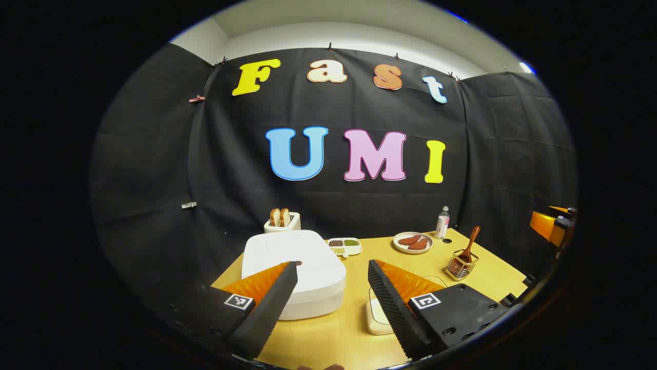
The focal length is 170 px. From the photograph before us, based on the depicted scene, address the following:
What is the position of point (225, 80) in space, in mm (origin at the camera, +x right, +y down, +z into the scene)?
(-682, -808, 691)

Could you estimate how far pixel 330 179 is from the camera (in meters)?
0.850

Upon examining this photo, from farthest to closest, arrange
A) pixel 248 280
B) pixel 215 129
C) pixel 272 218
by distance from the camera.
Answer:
pixel 215 129, pixel 272 218, pixel 248 280

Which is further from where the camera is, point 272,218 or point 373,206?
point 373,206

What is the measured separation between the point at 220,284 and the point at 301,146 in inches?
31.72

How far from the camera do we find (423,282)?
0.084 meters

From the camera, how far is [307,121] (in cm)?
79.2

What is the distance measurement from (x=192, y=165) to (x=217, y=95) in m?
0.520

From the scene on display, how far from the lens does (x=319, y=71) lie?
72.9 centimetres

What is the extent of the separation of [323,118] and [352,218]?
0.627 meters

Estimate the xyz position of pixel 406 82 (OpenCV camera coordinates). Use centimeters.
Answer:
(49.6, -76.7, 74.9)

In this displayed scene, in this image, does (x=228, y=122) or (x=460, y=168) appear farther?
(x=460, y=168)

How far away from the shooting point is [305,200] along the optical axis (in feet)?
2.822

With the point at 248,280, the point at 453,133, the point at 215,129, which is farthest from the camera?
the point at 453,133

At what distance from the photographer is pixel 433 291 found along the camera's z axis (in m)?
0.070

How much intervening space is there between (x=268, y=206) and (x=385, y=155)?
0.715m

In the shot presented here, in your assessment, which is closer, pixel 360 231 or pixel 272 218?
pixel 272 218

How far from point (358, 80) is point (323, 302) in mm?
1119

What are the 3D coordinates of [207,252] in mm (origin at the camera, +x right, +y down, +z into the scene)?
(-757, 454, 741)

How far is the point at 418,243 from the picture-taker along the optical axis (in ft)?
2.265

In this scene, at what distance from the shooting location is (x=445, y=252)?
0.589 metres

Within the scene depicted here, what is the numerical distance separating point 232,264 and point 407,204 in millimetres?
979

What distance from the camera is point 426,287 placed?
77 millimetres
